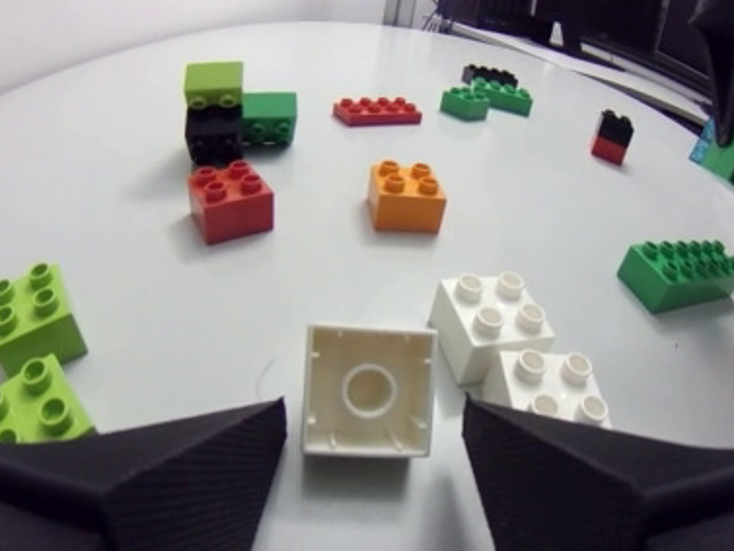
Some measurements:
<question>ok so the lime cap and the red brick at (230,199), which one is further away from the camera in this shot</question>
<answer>The lime cap</answer>
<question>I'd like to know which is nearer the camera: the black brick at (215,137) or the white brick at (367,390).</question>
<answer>The white brick</answer>
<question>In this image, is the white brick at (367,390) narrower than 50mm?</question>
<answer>Yep</answer>
